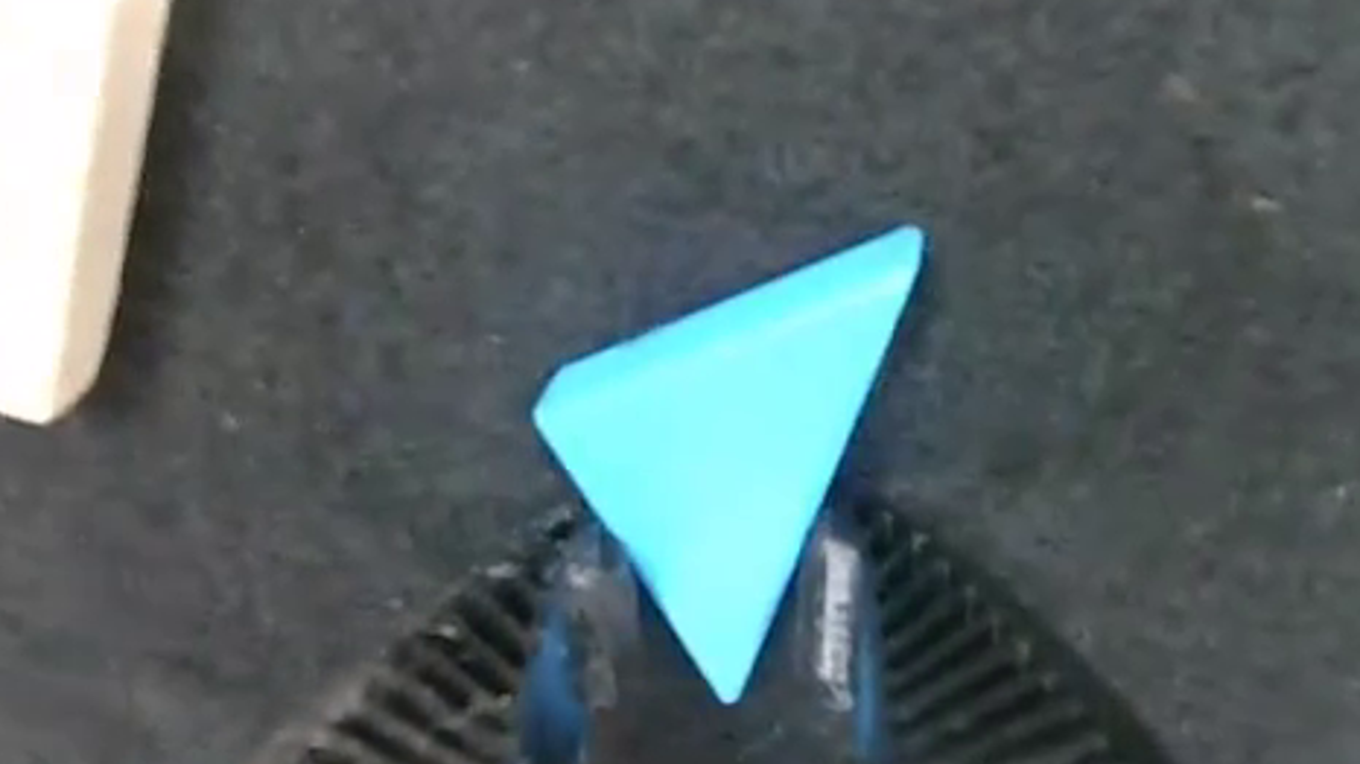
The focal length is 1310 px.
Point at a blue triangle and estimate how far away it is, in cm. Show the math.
Pixel: (704, 433)
Edge pixels: (577, 362), (833, 470)
Size in the image = √((833 − 577)² + (470 − 362)²) = 278 px
Actual size ≈ 2.3 cm
Depth = focal length × actual size / size in the image = 1310 × 2.3 / 278 = 10.8 cm
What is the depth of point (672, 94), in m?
0.10
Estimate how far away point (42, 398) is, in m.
0.11
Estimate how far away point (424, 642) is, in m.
0.11
